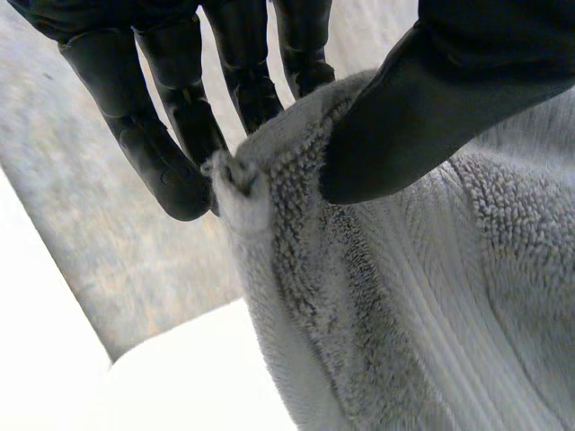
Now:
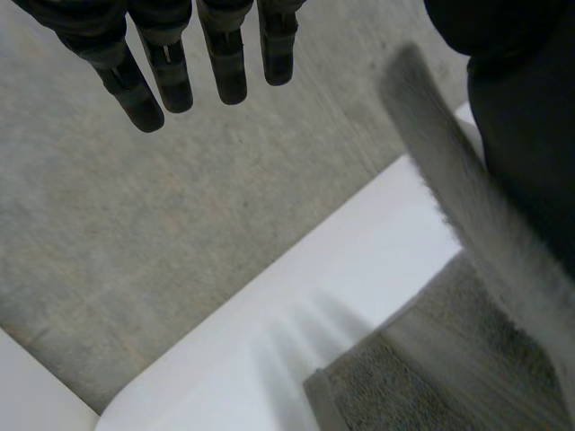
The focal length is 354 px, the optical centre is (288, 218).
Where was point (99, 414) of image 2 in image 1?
[112, 360]
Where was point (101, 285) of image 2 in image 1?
[142, 262]
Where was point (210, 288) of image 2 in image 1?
[224, 288]
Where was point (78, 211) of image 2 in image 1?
[142, 201]
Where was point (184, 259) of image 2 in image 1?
[211, 260]
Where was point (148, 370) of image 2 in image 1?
[159, 338]
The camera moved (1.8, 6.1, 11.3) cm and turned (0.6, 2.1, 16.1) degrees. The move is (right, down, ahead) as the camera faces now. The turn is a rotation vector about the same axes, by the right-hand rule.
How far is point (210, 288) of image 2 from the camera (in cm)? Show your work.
Match in image 1: (224, 288)
Lens distortion: small
With the camera's turn undone = (224, 288) rotated by (-0.6, -2.1, -16.1) degrees = (233, 309)
Parallax in x = 233 - 210 = 23 px
Pixels from centre = 233 - 288 = -55 px
Depth = (focal length · move right - pixels from centre · move ahead) / parallax = (354 · 1.8 - (-55) · 11.3) / 23 = (637.2 - (-621.5)) / 23 = 1258.7 / 23 = 54.7 cm
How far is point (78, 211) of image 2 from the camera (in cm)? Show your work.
Match in image 1: (142, 201)
Lens distortion: small
With the camera's turn undone = (142, 201) rotated by (-0.6, -2.1, -16.1) degrees = (128, 248)
Parallax in x = 128 - 78 = 50 px
Pixels from centre = 128 - 288 = -160 px
Depth = (focal length · move right - pixels from centre · move ahead) / parallax = (354 · 1.8 - (-160) · 11.3) / 50 = (637.2 - (-1808)) / 50 = 2445.2 / 50 = 48.9 cm
